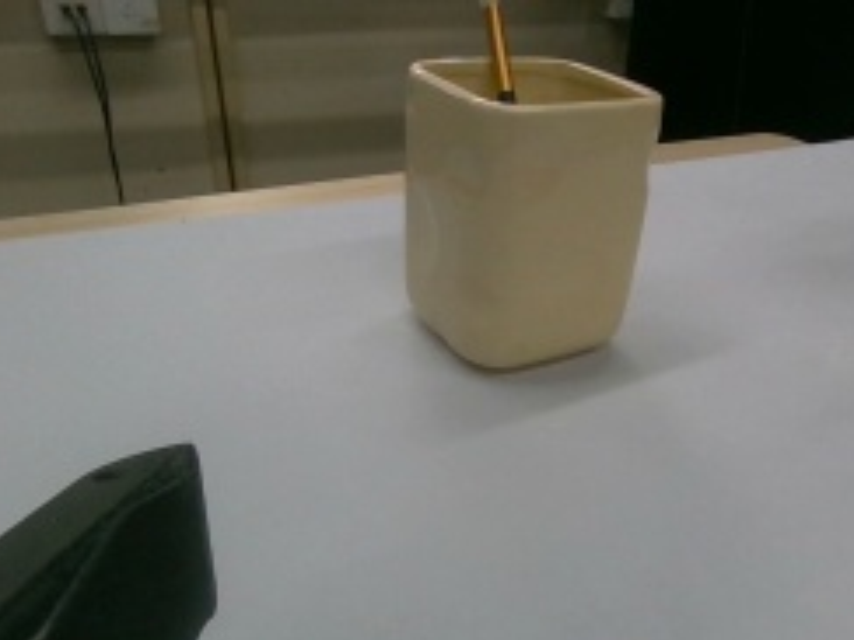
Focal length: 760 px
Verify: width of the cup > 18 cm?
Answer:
no
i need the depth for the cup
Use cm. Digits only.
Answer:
26.7
